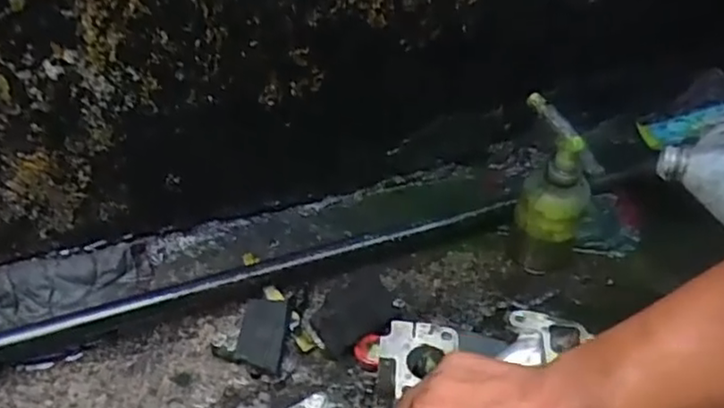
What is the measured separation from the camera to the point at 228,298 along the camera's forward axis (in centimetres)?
69.0

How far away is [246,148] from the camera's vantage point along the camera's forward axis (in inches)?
28.46

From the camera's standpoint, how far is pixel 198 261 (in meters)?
0.74

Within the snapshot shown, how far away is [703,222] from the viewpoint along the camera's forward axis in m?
0.77

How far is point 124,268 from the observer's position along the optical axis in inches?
28.04

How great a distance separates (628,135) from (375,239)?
1.365 ft

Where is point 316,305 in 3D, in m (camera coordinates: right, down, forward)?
(-0.047, 0.106, 0.696)

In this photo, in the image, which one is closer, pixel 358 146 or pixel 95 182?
pixel 95 182

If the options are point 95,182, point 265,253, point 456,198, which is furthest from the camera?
point 456,198

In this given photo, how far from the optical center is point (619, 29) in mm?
810

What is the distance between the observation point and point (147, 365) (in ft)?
2.11

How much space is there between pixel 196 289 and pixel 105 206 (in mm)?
140

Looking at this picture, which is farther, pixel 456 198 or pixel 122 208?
pixel 456 198

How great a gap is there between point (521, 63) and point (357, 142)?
0.22 metres

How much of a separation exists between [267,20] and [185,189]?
209 mm

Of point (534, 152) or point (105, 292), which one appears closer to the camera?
point (105, 292)

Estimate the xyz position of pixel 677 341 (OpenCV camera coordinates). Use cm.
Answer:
(16.1, 7.0, 34.1)

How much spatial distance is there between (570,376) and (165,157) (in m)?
0.48

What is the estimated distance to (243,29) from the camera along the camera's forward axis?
643 millimetres

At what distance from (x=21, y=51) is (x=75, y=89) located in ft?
0.18

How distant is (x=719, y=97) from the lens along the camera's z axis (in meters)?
0.94

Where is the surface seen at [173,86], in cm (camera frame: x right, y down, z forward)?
(-18.3, -11.5, 64.8)

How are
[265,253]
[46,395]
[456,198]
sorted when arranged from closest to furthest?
1. [46,395]
2. [265,253]
3. [456,198]
